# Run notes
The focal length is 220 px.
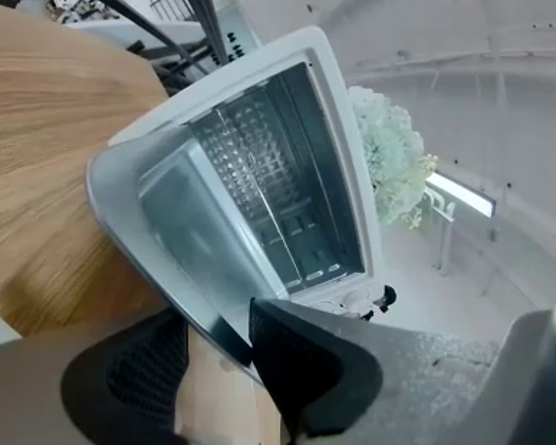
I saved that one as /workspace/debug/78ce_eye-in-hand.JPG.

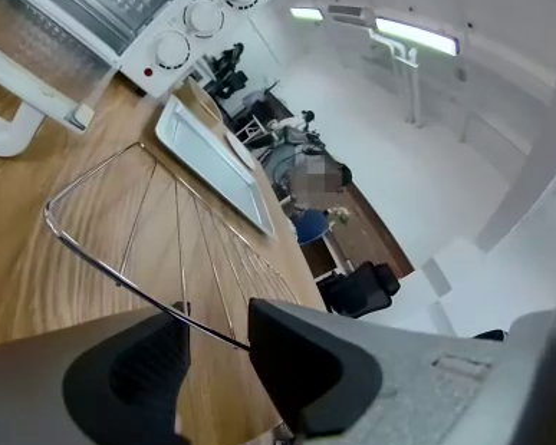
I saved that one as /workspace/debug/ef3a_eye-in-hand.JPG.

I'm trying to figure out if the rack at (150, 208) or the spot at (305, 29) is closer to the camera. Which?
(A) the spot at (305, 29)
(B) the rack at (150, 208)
B
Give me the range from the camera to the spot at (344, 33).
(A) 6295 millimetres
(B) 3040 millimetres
B
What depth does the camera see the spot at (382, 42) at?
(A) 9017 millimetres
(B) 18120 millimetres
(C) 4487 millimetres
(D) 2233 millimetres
D
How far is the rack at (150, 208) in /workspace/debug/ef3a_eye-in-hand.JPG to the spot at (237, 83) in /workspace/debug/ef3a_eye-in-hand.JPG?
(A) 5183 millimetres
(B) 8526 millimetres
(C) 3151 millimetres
A
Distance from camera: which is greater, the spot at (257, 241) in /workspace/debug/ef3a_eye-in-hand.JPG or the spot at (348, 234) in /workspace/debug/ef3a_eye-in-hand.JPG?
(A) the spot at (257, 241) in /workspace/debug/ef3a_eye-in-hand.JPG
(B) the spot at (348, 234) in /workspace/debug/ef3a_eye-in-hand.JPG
B
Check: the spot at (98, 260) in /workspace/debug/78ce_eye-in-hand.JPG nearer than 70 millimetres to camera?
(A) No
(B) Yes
A
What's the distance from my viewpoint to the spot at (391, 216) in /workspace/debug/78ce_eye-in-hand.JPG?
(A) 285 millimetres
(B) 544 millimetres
A
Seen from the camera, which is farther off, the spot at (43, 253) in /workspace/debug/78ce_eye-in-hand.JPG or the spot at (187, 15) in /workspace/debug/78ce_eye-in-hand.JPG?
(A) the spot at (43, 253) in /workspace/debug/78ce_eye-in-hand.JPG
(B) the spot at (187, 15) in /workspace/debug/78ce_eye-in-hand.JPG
B
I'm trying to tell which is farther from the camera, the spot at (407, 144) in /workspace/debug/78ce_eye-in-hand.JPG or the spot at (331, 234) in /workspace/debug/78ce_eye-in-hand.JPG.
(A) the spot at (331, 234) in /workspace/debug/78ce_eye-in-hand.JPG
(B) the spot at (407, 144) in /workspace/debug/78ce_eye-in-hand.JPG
A
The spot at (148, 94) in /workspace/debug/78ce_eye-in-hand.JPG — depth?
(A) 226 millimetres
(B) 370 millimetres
B
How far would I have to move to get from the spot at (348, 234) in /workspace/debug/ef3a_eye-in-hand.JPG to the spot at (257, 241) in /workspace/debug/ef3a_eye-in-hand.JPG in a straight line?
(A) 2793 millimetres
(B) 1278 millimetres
A
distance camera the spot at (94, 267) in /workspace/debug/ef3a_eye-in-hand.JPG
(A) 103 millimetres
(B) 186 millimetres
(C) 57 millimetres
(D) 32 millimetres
A
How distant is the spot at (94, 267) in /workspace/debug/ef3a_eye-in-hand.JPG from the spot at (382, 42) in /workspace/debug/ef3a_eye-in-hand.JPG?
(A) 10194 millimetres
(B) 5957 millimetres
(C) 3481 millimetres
C
